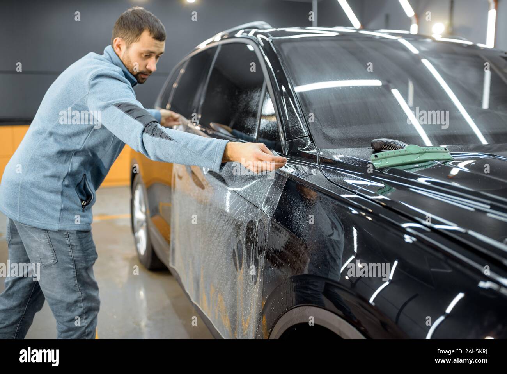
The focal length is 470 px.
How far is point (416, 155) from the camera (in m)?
1.356
